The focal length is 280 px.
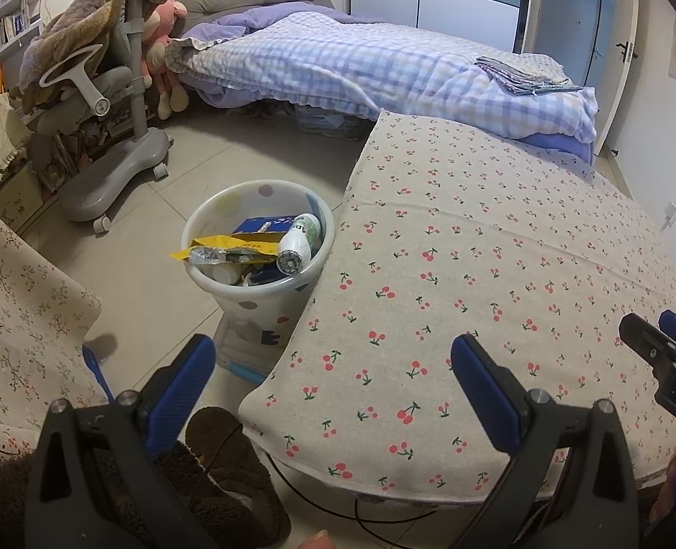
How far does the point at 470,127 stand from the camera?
18.65 inches

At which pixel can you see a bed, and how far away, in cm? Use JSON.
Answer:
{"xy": [344, 70], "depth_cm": 60.6}

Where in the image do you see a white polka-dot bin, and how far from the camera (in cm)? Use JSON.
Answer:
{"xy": [205, 226], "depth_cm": 34.7}

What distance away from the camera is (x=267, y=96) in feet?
2.710

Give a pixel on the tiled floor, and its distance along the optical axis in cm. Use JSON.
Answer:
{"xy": [187, 174], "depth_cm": 91.3}

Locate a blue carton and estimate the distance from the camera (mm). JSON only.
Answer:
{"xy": [261, 224], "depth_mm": 373}

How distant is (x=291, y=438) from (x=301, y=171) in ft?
2.819

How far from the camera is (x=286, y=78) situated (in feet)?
2.345

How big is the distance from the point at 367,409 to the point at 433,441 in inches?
2.22

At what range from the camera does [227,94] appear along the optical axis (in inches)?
36.98

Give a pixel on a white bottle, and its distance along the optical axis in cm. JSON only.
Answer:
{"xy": [300, 242], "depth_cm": 28.5}

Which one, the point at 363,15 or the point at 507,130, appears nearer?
the point at 507,130

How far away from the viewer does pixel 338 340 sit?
0.232 m

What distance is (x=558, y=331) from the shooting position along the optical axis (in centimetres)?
22.1

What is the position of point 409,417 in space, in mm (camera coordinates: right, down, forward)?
(53, 106, 186)

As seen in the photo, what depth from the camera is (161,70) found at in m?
0.946

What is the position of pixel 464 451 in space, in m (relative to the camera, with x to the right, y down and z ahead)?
(0.093, 0.133, 0.165)

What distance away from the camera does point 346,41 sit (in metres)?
0.607

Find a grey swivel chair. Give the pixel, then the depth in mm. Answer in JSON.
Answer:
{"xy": [113, 161], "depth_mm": 825}

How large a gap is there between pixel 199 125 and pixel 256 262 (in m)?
1.290

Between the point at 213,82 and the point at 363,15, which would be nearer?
the point at 213,82

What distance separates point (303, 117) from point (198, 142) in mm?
499

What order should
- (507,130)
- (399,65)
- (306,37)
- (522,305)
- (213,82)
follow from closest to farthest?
(522,305) → (507,130) → (399,65) → (306,37) → (213,82)
